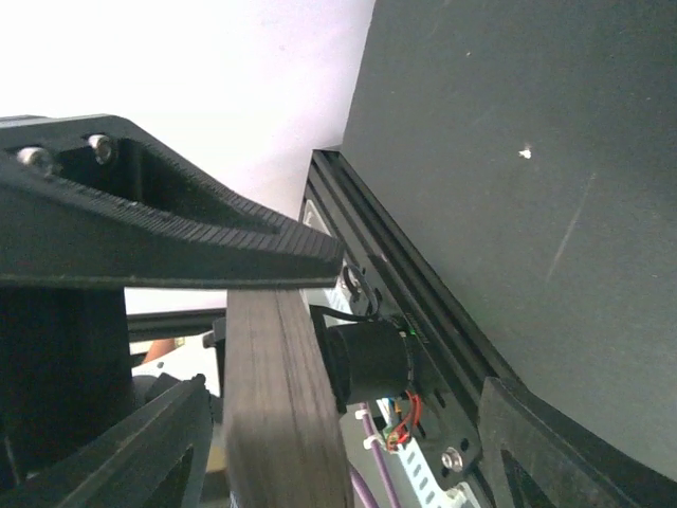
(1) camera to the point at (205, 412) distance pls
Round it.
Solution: roughly 9 cm
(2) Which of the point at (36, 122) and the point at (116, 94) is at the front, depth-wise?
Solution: the point at (36, 122)
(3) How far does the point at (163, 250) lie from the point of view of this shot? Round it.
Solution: roughly 8 cm
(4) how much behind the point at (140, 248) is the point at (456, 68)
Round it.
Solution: roughly 21 cm
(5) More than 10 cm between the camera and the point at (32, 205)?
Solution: no
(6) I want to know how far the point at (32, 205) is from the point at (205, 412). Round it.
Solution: roughly 5 cm
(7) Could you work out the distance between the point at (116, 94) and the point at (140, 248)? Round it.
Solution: roughly 44 cm
